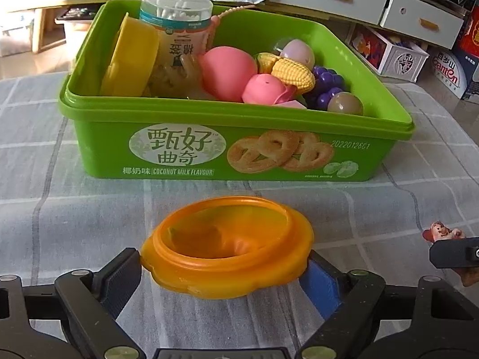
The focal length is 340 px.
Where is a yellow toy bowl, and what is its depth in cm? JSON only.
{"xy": [224, 248], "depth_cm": 14.5}
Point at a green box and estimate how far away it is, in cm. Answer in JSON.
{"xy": [127, 137], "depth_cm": 19.4}
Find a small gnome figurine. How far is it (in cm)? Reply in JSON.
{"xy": [469, 276], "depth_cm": 17.2}
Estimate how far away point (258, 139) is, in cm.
21.3
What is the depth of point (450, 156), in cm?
33.2
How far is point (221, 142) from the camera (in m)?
0.21
